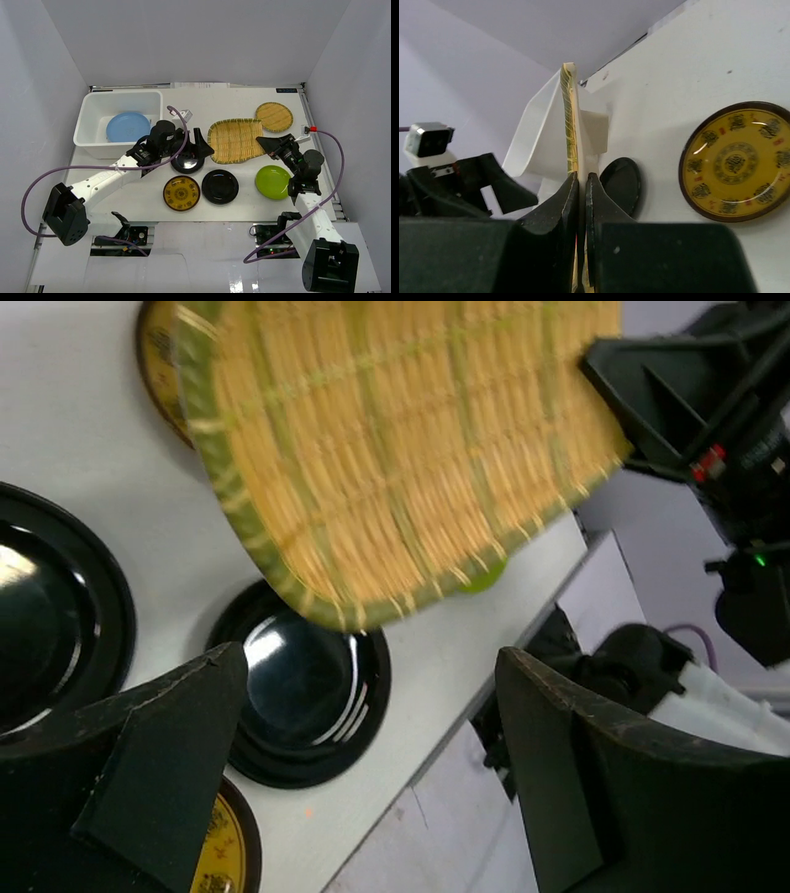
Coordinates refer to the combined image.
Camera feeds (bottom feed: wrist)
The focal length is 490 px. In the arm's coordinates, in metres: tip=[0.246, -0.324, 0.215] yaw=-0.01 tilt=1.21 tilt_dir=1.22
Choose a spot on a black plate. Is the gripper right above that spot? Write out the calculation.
Black plate: at (309, 696)
Spot straight below the gripper: (166, 676)
Gap right in the image ≈ 0.098 m
Gap up in the image ≈ -0.012 m
Image right, in the arm's axes = (cos(yaw), sin(yaw)) = (cos(-0.01), sin(-0.01)) = (1.000, -0.010)
Image up, in the arm's axes = (-sin(yaw), cos(yaw)) = (0.010, 1.000)
Move = gap right × image right + gap up × image up = 0.098 × (1.000, -0.010) + (-0.012) × (0.010, 1.000) = (0.098, -0.013) m
Goal = tip + move = (0.246, -0.324) + (0.098, -0.013) = (0.344, -0.337) m
Distance to move = √(0.098² + (-0.013)²) = 0.099 m
Lined up (within 0.02 m)? 0.099 ≥ 0.02, so no
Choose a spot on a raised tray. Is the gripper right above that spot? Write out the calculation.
Raised tray: at (395, 449)
Spot straight below the gripper: (166, 676)
Gap right in the image ≈ 0.042 m
Gap up in the image ≈ 0.098 m
Image right, in the arm's axes = (cos(yaw), sin(yaw)) = (cos(-0.01), sin(-0.01)) = (1.000, -0.010)
Image up, in the arm's axes = (-sin(yaw), cos(yaw)) = (0.010, 1.000)
Move = gap right × image right + gap up × image up = 0.042 × (1.000, -0.010) + 0.098 × (0.010, 1.000) = (0.043, 0.098) m
Goal = tip + move = (0.246, -0.324) + (0.043, 0.098) = (0.289, -0.226) m
Distance to move = √(0.043² + 0.098²) = 0.107 m
Lined up (within 0.02 m)? 0.107 ≥ 0.02, so no
